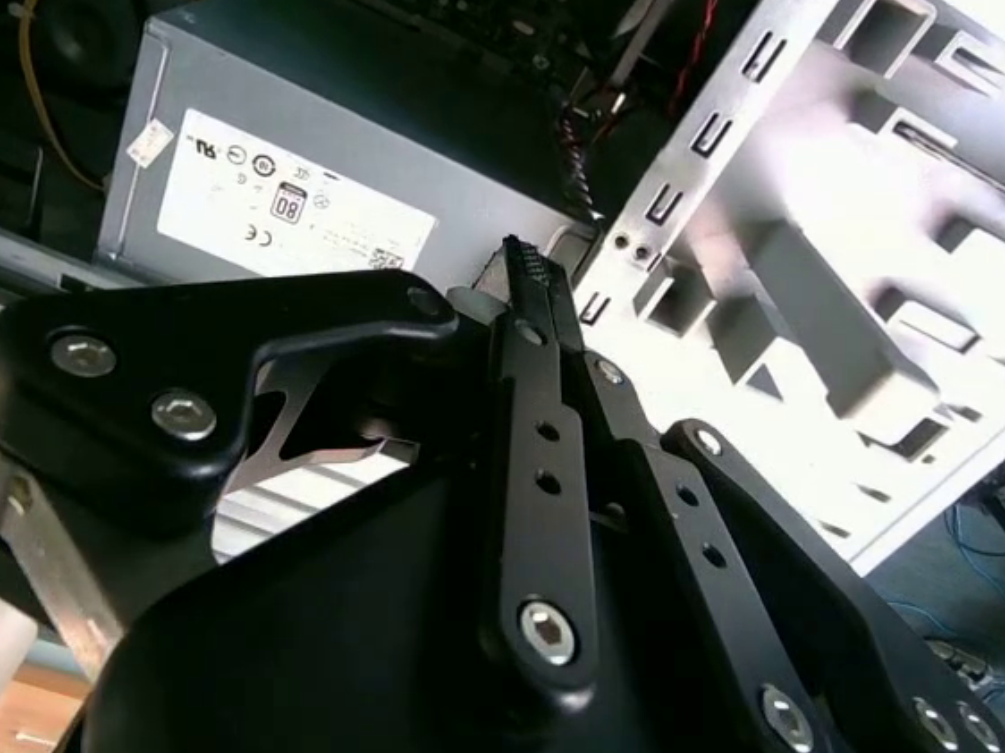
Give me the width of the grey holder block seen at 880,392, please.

0.030 m

